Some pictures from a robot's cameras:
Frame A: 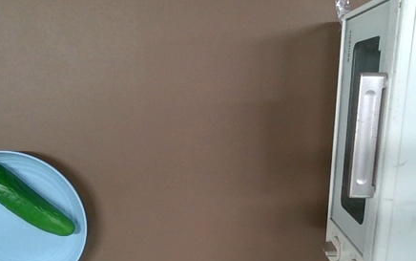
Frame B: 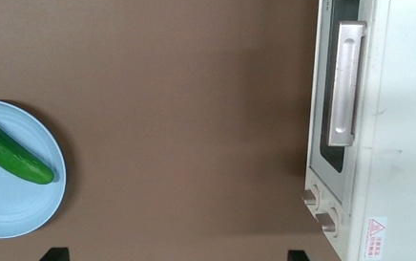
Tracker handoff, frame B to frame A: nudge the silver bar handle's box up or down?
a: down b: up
a
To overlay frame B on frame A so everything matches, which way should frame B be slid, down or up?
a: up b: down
b
